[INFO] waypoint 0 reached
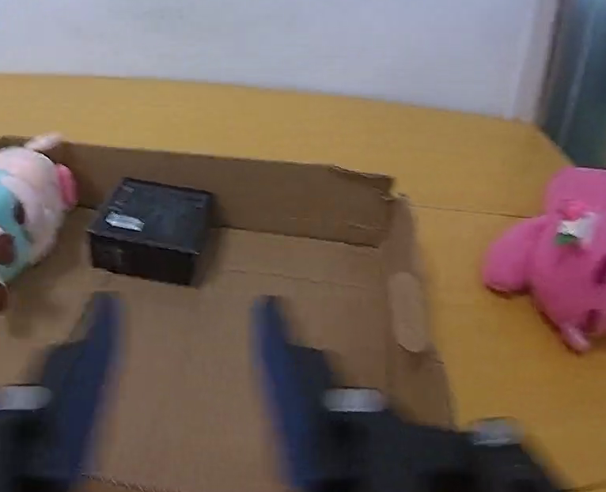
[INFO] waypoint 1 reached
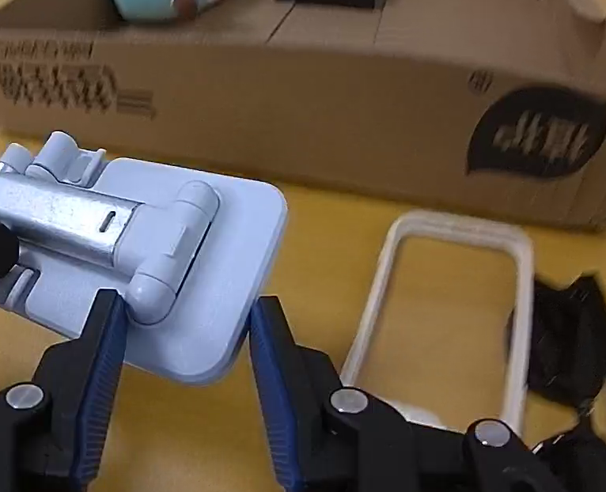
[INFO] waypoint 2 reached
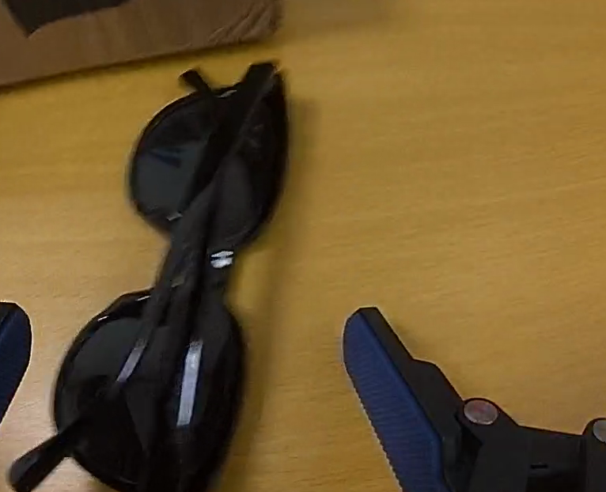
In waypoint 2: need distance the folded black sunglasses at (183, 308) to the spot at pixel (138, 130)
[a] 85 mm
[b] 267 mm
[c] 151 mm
a
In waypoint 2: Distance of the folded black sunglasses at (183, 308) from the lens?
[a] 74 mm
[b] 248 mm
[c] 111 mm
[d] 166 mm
c
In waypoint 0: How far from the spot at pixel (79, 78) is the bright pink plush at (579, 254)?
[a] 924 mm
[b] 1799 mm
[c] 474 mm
a
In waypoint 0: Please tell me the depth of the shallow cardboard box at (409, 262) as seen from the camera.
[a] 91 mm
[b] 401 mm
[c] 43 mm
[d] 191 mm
b
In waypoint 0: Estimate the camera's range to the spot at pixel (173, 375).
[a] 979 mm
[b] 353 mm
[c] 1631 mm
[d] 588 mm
b
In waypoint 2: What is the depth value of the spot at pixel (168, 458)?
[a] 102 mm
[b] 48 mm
a
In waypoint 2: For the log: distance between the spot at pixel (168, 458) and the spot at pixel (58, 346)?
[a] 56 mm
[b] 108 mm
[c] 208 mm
a
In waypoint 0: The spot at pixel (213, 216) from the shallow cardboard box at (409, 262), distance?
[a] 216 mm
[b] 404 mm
a
